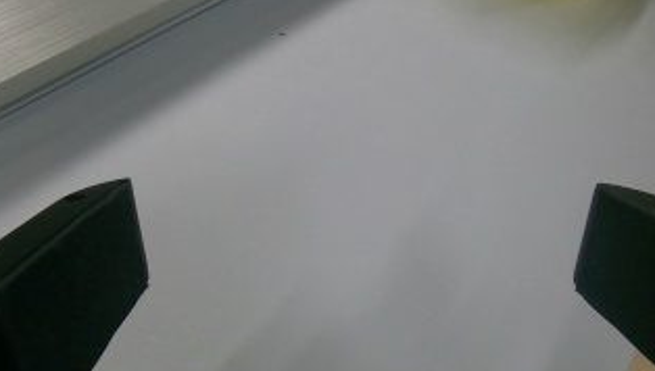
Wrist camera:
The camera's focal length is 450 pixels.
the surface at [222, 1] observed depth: 247mm
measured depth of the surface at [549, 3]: 267mm
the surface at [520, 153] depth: 192mm
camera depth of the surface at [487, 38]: 241mm
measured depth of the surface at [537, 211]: 173mm
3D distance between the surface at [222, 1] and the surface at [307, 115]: 96mm
